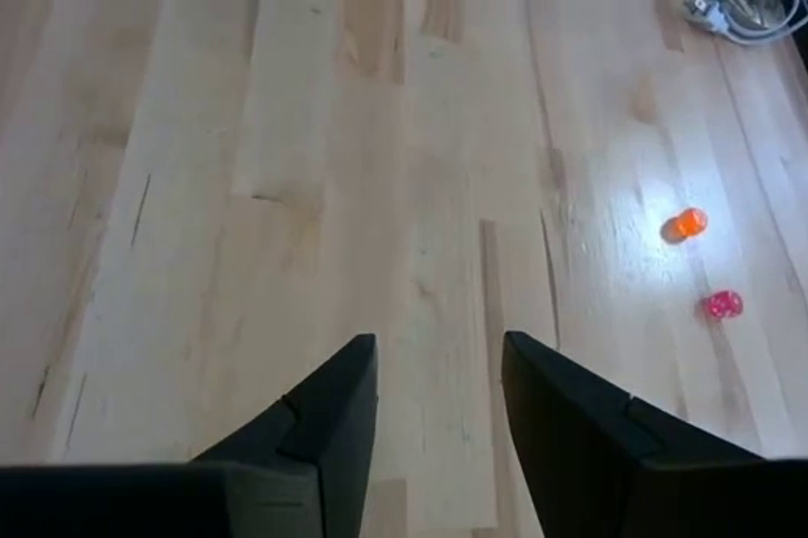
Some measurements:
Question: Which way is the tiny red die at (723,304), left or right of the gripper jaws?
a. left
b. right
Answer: b

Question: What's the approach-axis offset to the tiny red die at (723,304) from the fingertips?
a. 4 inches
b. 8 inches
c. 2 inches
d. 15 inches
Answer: b

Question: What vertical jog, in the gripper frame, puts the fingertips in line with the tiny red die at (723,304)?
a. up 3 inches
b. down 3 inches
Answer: b

